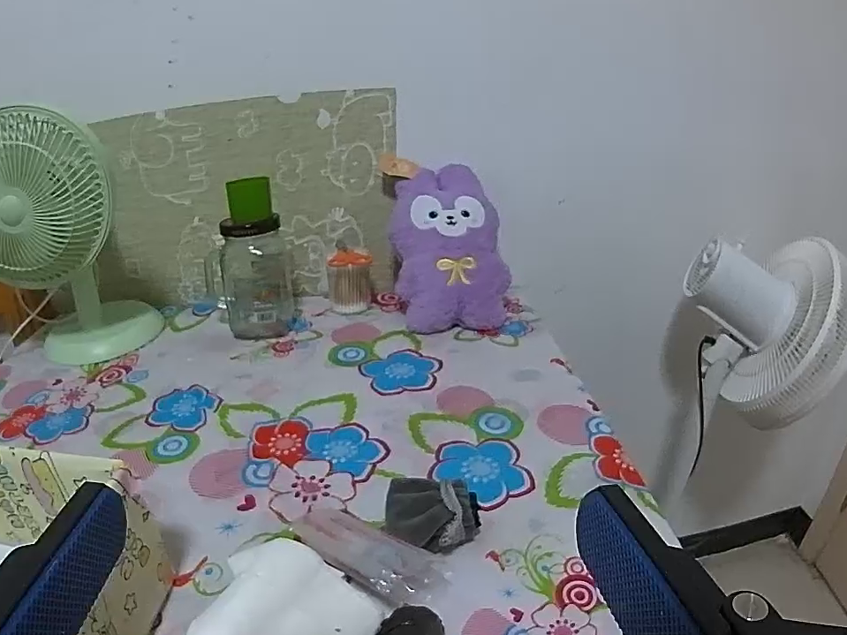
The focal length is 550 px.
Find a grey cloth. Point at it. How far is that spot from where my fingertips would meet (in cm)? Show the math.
Where the fingertips would meet: at (354, 483), depth ≈ 12.9 cm
Grey cloth: at (430, 515), depth ≈ 31.9 cm
Forward = object depth - fingertip depth = 31.9 - 12.9 = 19.0 cm
Right of the fingertips ≈ 4.9 cm
Down from the fingertips ≈ 7.5 cm
Distance = √(forward² + right² + down²) = √(19.0² + 4.9² + 7.5²) = 21.0 cm
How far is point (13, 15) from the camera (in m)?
0.600
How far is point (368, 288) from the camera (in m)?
0.709
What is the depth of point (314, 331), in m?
0.659
